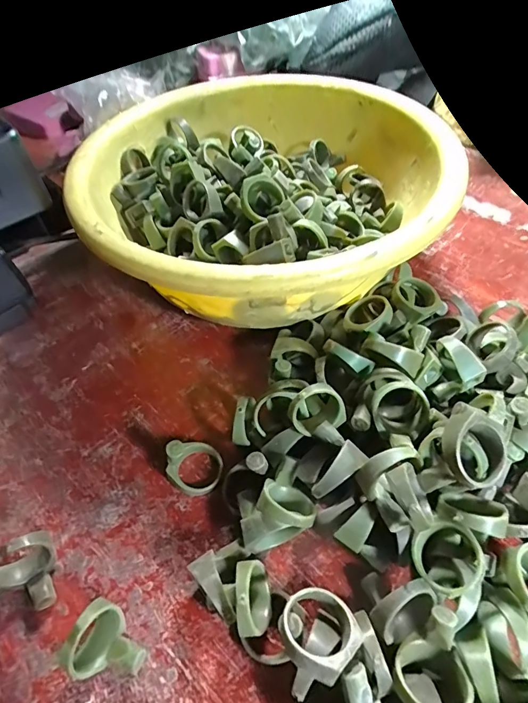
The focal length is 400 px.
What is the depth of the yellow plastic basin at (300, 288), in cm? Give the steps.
Opposite edges: (63, 189), (467, 189)
Actual span ≈ 27.0 cm
Span in pixels = 467 − 63 = 404 px
Depth = focal length × actual span ÷ span in pixels = 400 × 27.0 ÷ 404 = 26.7 cm
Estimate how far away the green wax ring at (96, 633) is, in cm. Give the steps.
Opposite edges: (57, 654), (147, 654)
Actual span ≈ 3.3 cm
Span in pixels = 147 − 57 = 90 px
Depth = focal length × actual span ÷ span in pixels = 400 × 3.3 ÷ 90 = 14.7 cm
